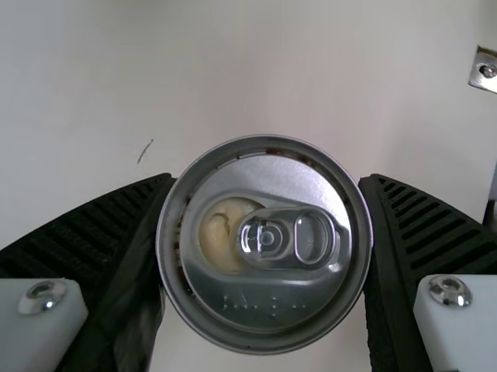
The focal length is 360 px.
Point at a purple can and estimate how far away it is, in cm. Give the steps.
Location: (263, 311)
Endpoints: (252, 354), (274, 135)
Size in pixels = √((274 - 252)² + (354 - 135)²) = 220 px
Actual size ≈ 5.9 cm
Distance from the camera = focal length · actual size / size in pixels = 360 · 5.9 / 220 = 9.7 cm
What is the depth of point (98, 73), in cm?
30.8
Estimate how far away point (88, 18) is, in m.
0.32
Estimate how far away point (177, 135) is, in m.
0.30
